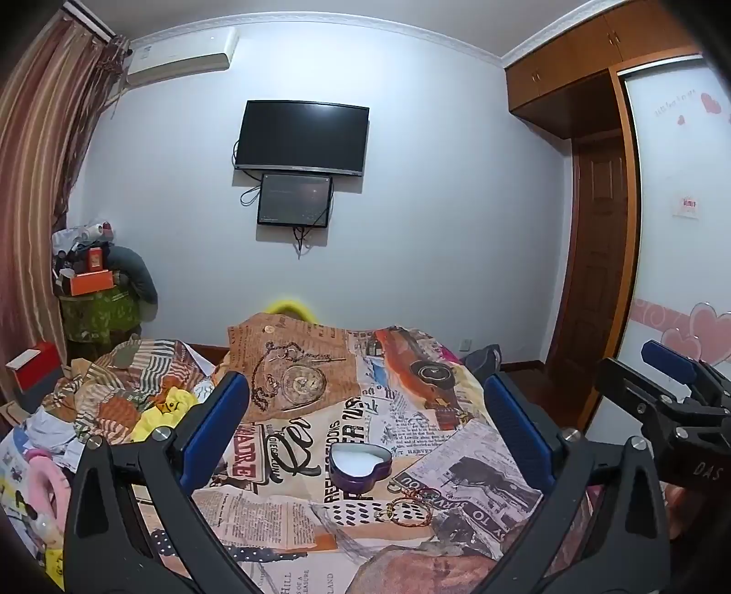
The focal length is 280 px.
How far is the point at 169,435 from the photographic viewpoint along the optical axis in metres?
0.063

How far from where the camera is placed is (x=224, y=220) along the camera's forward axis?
1.437 m

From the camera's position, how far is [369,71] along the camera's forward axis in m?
1.381

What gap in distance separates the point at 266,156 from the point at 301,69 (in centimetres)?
67.5

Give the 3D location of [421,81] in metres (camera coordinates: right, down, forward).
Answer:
(0.373, -1.424, 1.447)

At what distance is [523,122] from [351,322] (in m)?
2.008

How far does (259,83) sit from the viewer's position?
1.279 m

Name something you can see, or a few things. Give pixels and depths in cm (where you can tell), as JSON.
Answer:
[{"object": "purple heart-shaped tin", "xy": [361, 466], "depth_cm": 36.4}, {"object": "TV", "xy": [302, 137], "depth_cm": 134.9}, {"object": "red box", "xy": [34, 370]}, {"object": "printed cloth", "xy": [319, 402], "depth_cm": 66.8}, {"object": "wardrobe", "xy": [676, 228]}]

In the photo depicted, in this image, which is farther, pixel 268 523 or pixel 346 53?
pixel 346 53

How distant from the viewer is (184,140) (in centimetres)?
126.6

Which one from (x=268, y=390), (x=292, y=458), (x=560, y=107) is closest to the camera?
(x=292, y=458)

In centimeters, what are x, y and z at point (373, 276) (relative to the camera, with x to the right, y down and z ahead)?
(4.2, -11.0, 167.6)

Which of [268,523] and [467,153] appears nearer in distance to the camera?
[268,523]

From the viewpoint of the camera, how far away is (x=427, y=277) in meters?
1.744

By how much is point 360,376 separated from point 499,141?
73.24 inches

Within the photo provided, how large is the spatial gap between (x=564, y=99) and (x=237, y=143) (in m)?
2.032

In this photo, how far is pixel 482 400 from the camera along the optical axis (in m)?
0.784

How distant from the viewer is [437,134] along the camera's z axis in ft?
5.093
